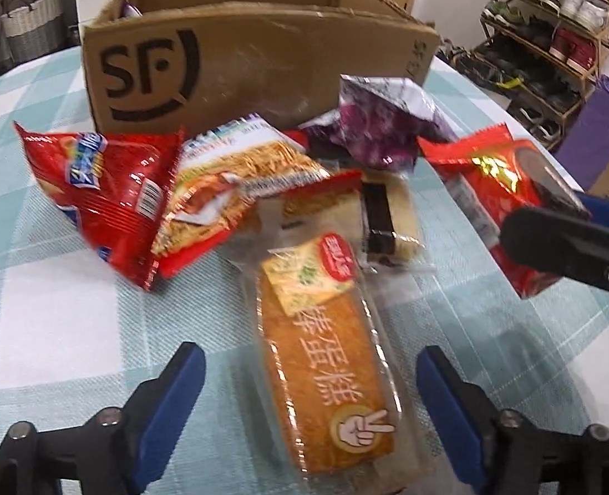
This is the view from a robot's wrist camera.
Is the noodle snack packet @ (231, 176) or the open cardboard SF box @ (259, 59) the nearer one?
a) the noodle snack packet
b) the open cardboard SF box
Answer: a
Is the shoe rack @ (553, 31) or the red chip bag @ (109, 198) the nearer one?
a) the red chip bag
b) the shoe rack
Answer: a
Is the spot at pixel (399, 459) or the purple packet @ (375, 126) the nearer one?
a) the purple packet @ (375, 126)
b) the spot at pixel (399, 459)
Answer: b
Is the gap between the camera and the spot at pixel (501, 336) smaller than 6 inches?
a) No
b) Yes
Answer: a
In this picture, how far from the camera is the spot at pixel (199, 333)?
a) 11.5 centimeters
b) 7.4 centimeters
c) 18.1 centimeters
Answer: c
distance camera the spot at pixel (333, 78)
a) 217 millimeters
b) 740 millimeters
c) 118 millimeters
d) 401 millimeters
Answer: a
